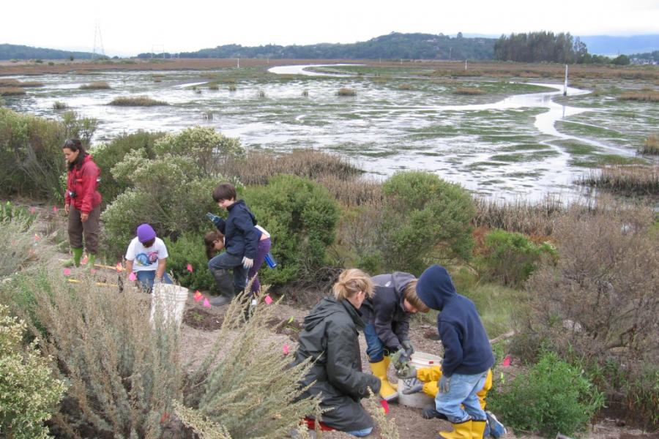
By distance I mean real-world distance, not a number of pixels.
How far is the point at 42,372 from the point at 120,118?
29341 millimetres

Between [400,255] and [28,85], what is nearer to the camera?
[400,255]

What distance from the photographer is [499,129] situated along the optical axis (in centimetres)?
2817

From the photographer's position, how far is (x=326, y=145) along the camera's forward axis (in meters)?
22.5

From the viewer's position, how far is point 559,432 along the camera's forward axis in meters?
4.85

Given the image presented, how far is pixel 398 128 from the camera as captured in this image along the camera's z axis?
93.5 feet

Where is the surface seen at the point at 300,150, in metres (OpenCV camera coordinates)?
(-0.94, -2.25, 19.20)

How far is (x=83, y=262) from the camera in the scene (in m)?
6.35

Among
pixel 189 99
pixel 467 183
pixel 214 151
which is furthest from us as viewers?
pixel 189 99

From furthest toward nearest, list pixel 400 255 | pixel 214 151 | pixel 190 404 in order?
pixel 214 151
pixel 400 255
pixel 190 404

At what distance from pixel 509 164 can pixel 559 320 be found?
1499 centimetres

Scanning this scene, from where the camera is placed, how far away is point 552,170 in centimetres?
1909

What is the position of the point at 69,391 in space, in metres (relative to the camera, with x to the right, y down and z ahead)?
(-1.44, 0.95, 3.28)

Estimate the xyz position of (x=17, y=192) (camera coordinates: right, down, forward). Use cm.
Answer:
(-666, -57, 1262)

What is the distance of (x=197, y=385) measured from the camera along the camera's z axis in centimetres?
362

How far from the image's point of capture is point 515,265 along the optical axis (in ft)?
30.7

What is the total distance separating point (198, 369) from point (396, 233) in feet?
16.8

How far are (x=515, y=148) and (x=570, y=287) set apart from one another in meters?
18.4

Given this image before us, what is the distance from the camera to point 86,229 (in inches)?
289

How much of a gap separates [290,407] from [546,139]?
2423 cm

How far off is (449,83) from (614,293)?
56.3m

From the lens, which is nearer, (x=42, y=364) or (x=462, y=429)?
(x=42, y=364)

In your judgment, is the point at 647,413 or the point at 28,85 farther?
the point at 28,85
